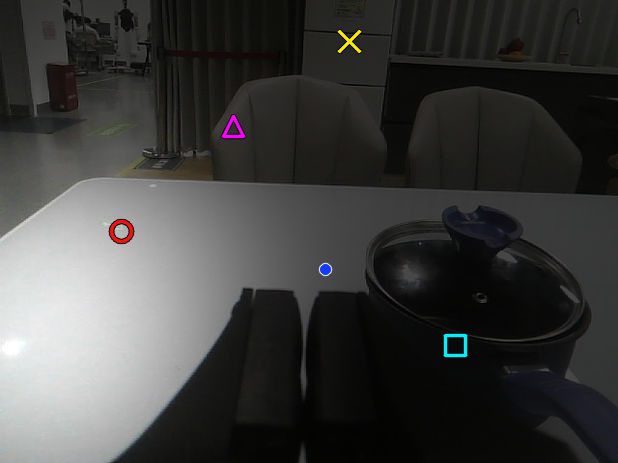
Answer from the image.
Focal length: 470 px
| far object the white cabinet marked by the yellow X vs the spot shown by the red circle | white cabinet marked by the yellow X |
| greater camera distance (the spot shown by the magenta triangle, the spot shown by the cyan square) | spot shown by the magenta triangle |
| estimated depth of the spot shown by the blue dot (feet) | 1.9 |
